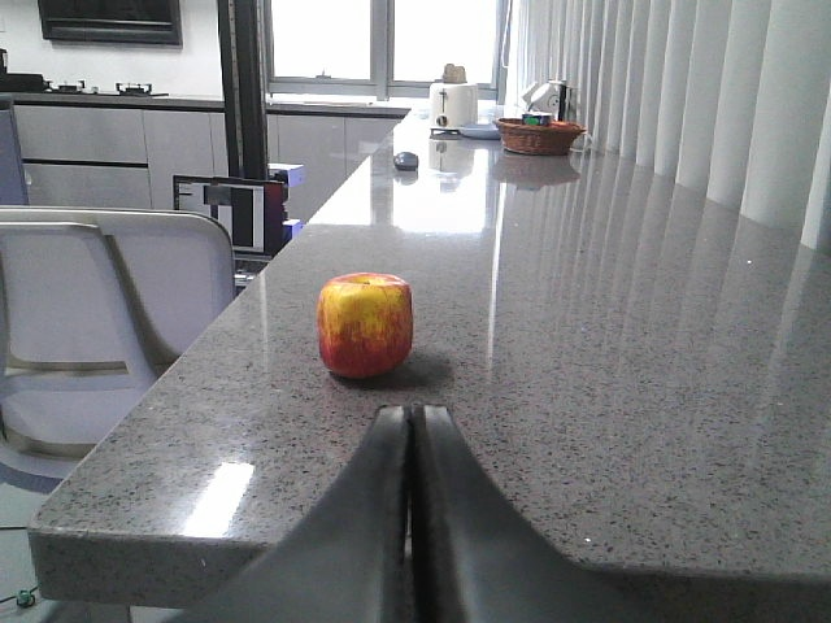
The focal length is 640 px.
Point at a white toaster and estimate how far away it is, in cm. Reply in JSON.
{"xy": [453, 105], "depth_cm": 217.2}
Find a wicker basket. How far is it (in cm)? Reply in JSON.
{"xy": [539, 136], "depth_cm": 167.4}
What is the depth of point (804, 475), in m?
0.352
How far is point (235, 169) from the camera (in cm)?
210.3
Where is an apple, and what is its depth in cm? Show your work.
Position in the image: (366, 326)
Edges: (364, 273), (364, 378)
Size in pixels = 378 − 273 = 105 px
Actual size ≈ 7.4 cm
Distance = focal length × actual size ÷ size in pixels = 640 × 7.4 ÷ 105 = 45.1 cm
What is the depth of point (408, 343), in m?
0.444
